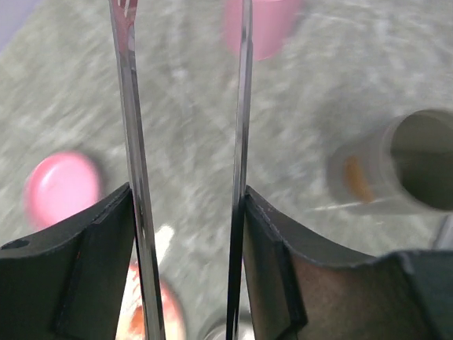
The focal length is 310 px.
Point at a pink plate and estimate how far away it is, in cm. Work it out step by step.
Pixel: (63, 184)
Edges: (25, 204), (95, 168)
Apparent size = √((95 - 25)² + (204 - 168)²) = 79 px
Physical size ≈ 10.5 cm
Depth = focal length × physical size / apparent size = 310 × 10.5 / 79 = 41.2 cm
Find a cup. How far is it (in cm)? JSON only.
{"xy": [414, 183], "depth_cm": 39.0}
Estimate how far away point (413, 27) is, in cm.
48.4
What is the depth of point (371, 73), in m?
0.470
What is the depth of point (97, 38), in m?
0.492
